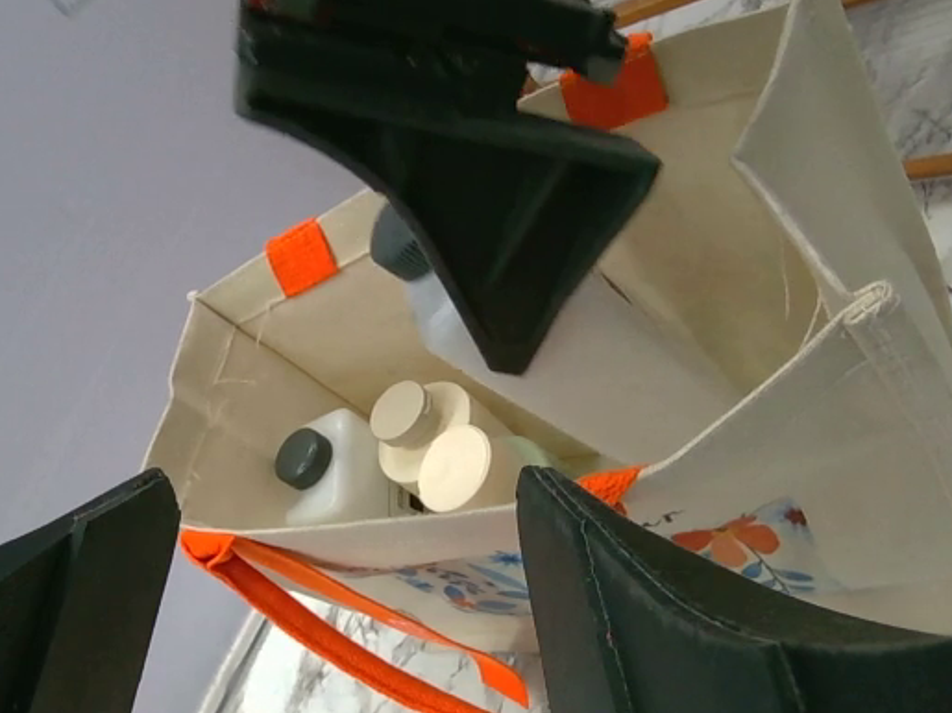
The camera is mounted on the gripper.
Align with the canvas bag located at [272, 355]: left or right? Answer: Left.
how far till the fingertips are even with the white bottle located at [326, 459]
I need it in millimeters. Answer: Approx. 161mm.
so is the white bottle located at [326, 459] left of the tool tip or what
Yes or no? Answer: Yes.
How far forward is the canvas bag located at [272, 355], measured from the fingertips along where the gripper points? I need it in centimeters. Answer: Approx. 22.6cm.
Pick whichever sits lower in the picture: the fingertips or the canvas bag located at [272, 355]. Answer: The fingertips.
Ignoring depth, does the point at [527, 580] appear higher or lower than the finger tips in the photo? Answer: Lower.
